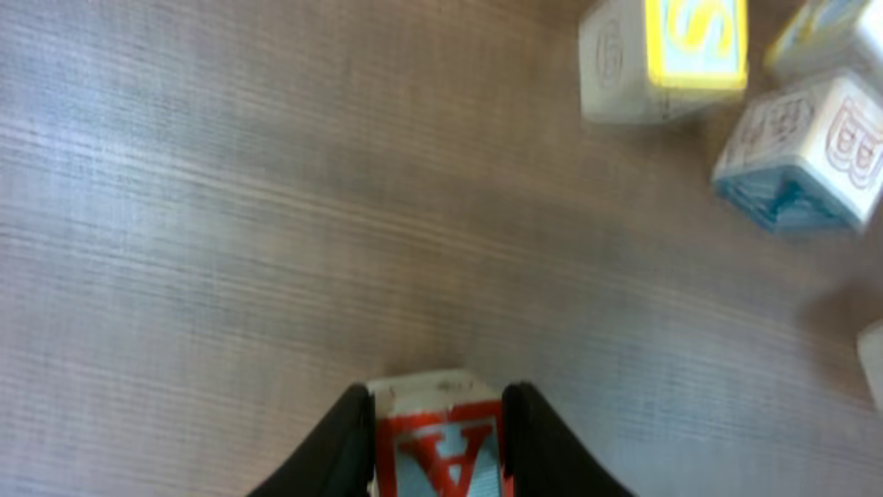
left or right from the jaws to the cube located at (664, 47): Right
the cube located at (664, 47) depth along approach from the gripper tips: 4.9 centimeters
the cube located at (664, 47) height off gripper centerline, wrist view: 6.9 centimeters up
